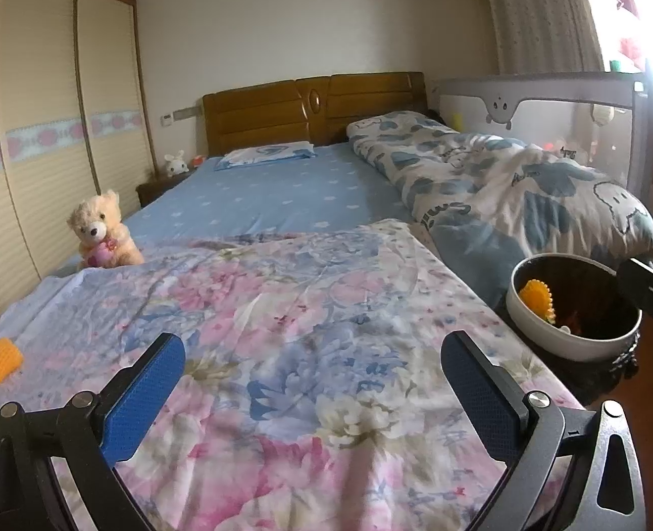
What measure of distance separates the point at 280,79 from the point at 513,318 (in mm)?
2418

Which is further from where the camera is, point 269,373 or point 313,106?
point 313,106

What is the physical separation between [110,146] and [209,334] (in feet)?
7.23

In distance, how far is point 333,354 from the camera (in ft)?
1.00

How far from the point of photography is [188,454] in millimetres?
203

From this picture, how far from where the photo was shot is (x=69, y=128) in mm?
1295

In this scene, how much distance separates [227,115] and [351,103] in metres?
0.98

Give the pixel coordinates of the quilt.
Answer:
(304, 367)

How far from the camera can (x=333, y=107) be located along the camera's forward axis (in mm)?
2167

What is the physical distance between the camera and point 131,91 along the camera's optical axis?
6.272 feet

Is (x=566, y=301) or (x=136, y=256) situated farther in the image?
(x=136, y=256)

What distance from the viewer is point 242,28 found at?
6.211ft

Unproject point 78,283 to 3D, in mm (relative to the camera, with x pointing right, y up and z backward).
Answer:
(-508, -48, -493)

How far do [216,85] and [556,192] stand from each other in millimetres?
2472

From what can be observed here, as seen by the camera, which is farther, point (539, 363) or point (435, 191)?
point (435, 191)

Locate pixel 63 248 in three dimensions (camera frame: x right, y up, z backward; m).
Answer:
(-1.509, 0.069, -1.326)

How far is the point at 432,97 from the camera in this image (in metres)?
2.10

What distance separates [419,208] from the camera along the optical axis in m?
0.69
